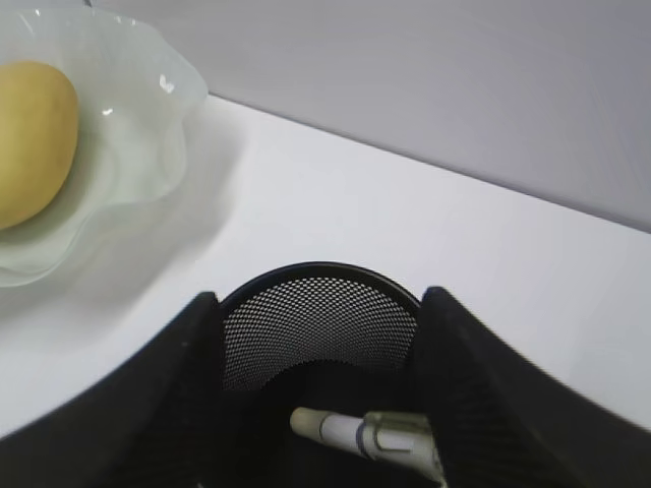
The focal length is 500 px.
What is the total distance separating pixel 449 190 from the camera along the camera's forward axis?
0.970ft

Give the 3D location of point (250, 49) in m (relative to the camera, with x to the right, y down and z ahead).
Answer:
(-0.049, -0.112, 0.320)

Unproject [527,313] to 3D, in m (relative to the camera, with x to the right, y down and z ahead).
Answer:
(0.101, 0.045, 0.254)

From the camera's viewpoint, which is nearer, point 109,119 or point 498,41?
point 498,41

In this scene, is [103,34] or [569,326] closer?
[569,326]

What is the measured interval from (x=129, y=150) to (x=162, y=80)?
53 mm

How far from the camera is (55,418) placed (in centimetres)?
7.1

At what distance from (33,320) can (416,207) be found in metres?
0.211

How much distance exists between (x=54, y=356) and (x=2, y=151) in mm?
115

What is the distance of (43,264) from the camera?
0.272 m

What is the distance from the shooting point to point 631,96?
238mm

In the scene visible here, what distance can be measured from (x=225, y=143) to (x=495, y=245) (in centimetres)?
17.3

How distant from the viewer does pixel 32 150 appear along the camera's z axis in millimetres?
281

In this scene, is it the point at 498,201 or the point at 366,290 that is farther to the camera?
the point at 498,201

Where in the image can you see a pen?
[365,435]

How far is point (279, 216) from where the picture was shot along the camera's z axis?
286 mm

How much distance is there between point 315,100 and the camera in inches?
12.97

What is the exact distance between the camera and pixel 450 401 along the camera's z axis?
98 millimetres
